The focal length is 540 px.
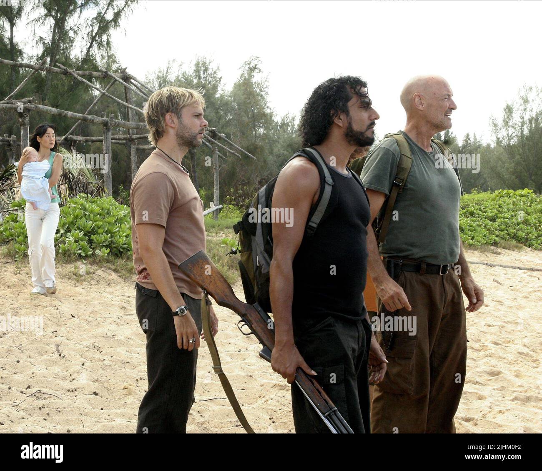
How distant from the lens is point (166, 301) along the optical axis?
2.55 meters

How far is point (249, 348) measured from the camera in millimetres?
6246

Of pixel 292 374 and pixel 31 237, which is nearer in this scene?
pixel 292 374

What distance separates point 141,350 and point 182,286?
3.39 metres

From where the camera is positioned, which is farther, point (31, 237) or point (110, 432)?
point (31, 237)

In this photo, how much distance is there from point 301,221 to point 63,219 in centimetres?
727

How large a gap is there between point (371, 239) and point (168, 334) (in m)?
1.24

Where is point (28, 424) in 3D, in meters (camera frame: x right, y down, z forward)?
(-1.70, 1.33, 3.81)

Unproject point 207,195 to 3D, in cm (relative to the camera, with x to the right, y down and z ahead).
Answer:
(-272, -170, 2325)

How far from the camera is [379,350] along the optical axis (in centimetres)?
269

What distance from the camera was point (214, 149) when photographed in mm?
15109

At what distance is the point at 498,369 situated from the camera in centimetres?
574

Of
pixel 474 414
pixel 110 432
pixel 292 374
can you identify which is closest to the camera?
pixel 292 374

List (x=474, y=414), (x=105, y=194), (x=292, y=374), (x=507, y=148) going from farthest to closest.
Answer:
(x=507, y=148) → (x=105, y=194) → (x=474, y=414) → (x=292, y=374)

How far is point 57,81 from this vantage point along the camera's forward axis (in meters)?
19.4

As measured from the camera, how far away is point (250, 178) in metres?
24.1

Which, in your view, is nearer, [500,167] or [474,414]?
[474,414]

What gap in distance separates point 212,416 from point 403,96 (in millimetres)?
2810

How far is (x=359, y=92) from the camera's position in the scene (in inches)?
101

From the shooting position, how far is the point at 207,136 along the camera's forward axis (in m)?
13.8

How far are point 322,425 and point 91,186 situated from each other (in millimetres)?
11012

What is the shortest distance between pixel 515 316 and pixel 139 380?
5.70 m

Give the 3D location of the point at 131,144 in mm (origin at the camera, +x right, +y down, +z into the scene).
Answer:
(-3899, -2528, 15156)
